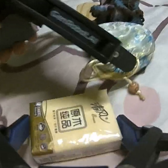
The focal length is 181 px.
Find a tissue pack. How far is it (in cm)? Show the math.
Location: (75, 129)
Endpoints: (29, 136), (116, 117)
Size in pixels = sqrt((116 - 29)**2 + (136 - 117)**2) = 89 px
Real size ~ 6.1 cm
Depth = focal length * real size / size in pixels = 181 * 6.1 / 89 = 12.4 cm
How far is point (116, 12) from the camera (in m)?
0.242
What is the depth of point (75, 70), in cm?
21.9
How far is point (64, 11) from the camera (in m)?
0.116
